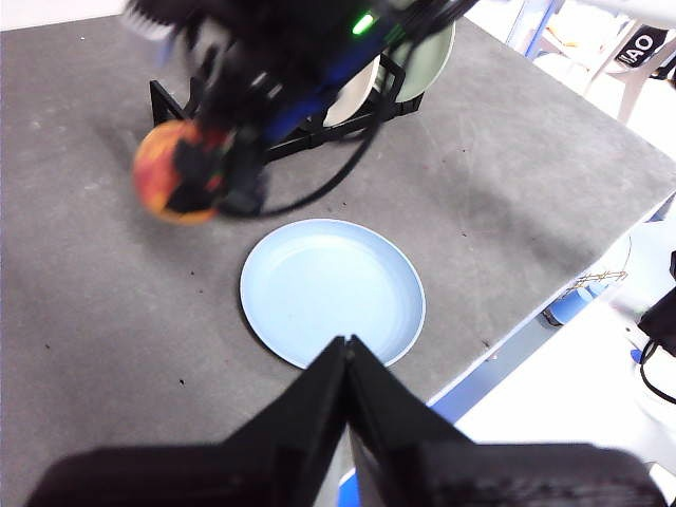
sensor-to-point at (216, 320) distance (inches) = 18.9
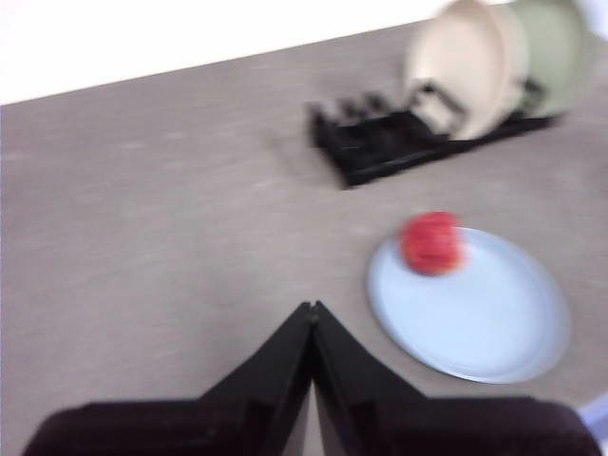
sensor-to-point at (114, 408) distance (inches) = 2.2
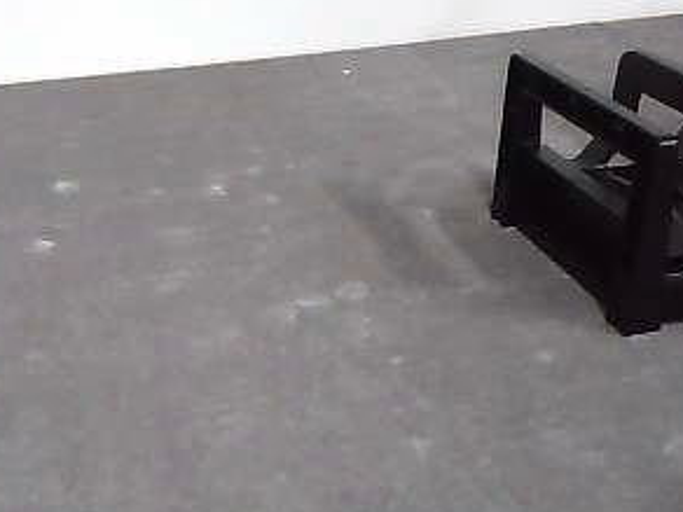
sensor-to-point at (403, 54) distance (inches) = 30.1
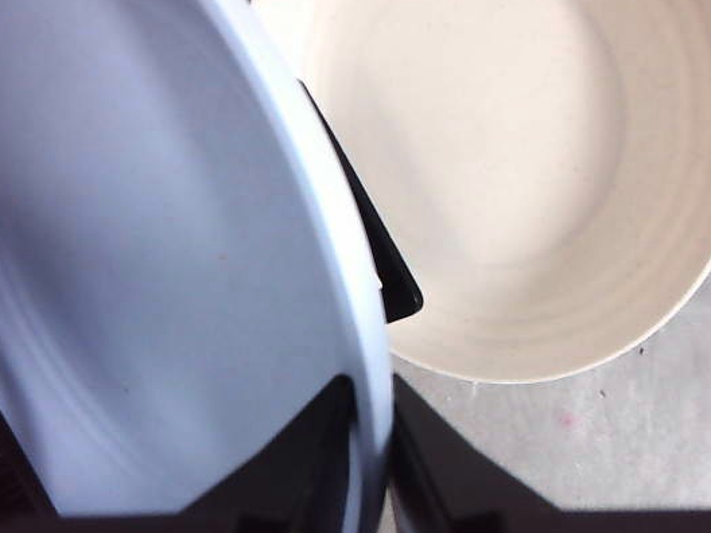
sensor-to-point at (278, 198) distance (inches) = 5.3
